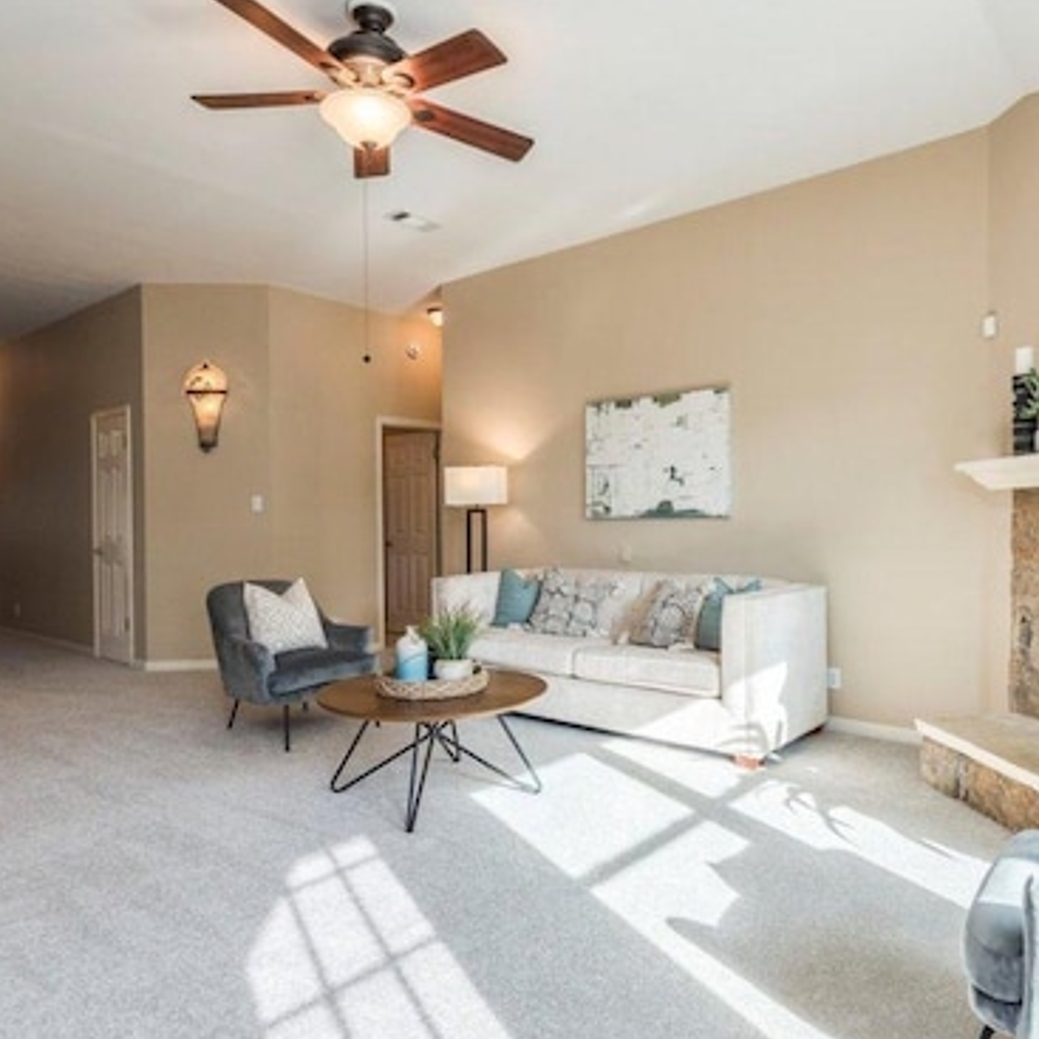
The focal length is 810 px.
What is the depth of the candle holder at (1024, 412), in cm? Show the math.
Opposite edges: (1023, 373), (1025, 454)
Real span: about 33.9 cm
Span in the image = sqrt((1025 - 1023)^2 + (454 - 373)^2) = 81 px
Depth = focal length * real span / span in the image = 810 * 33.9 / 81 = 339.0 cm
